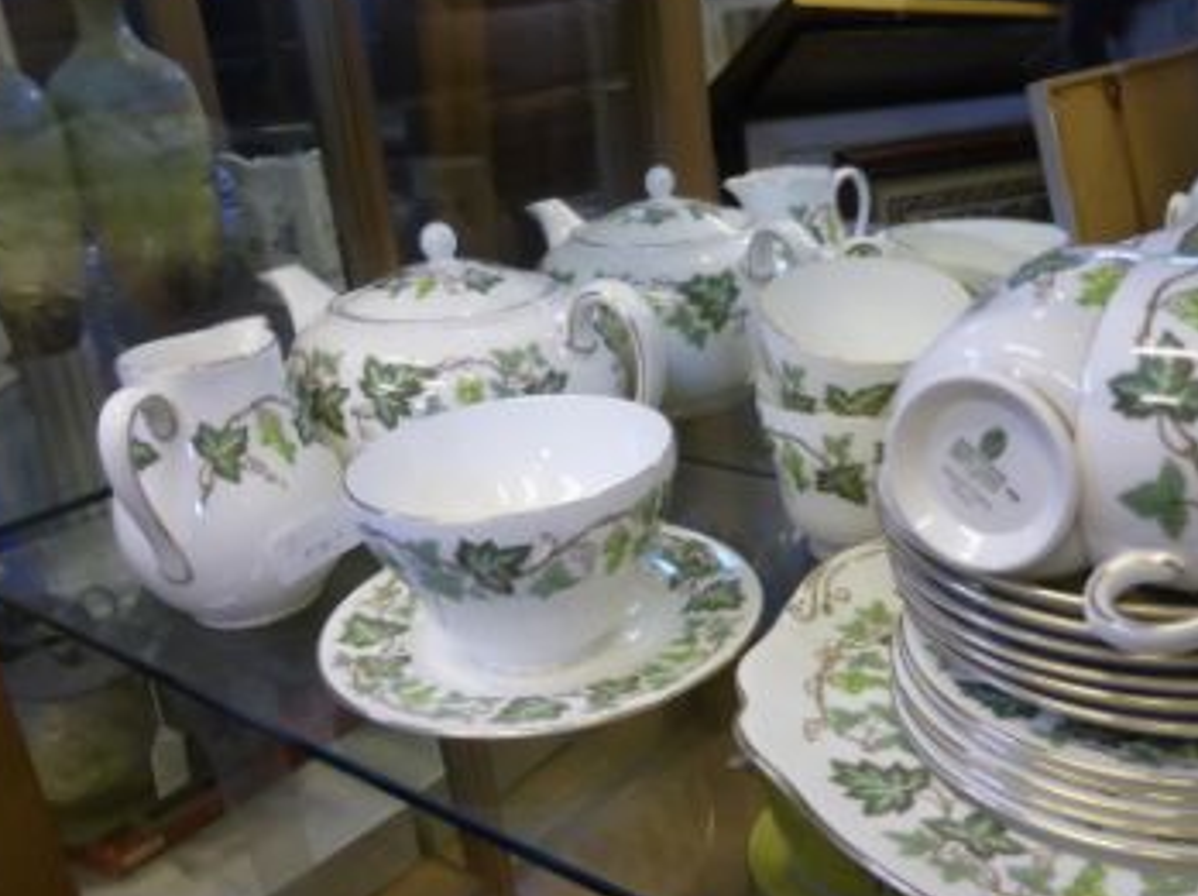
Estimate the distance that separates the saucer near column 568, row 695 and the teapot near column 458, row 341.
Answer:
163 mm
Estimate the distance that separates the spot at column 1072, row 458 and the spot at column 149, row 822.
Answer:
573 mm
Estimate the distance that separates the spot at column 156, row 296 and the spot at column 139, row 5.
Answer:
128 mm
So how far away from us is the teapot near column 458, row 341 in this picture?
Answer:
730 mm
Which one's further back, the spot at column 139, row 5 or the saucer near column 568, row 695?
Answer:
The spot at column 139, row 5
Going by depth from the camera, is the spot at column 156, row 296 the nearer one relative to the spot at column 1072, row 458?
Answer:
No
Give me the range from the camera to the spot at column 149, row 822.
Answer:
909 mm
